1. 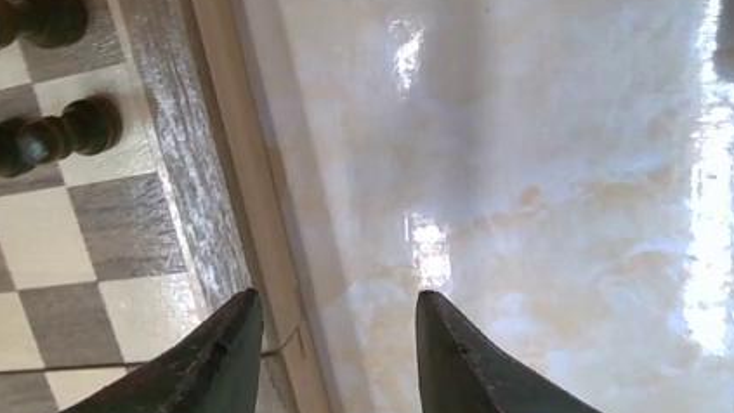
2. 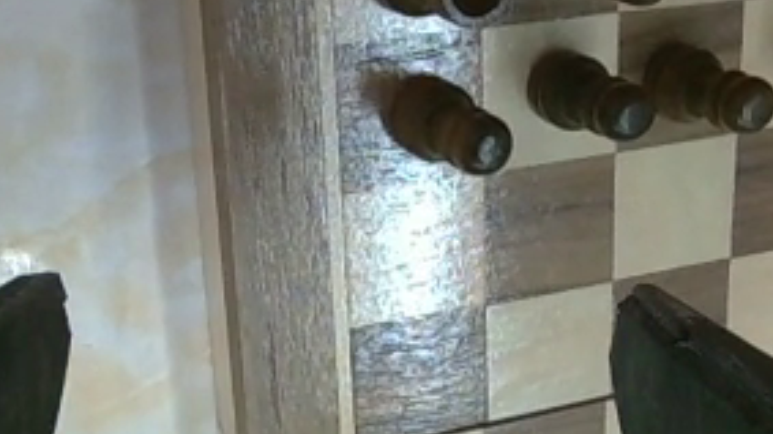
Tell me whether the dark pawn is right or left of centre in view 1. left
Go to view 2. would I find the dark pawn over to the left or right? right
